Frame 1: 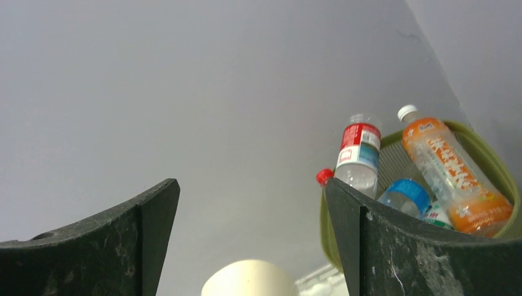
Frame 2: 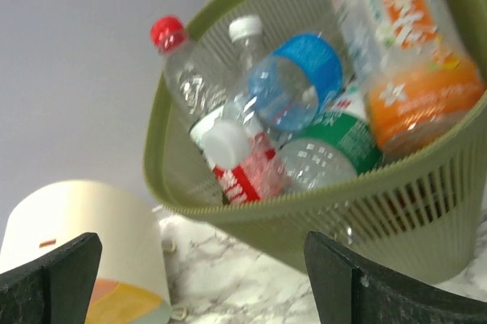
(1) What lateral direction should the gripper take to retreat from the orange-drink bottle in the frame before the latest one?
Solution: left
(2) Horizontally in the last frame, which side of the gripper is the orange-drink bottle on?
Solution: right
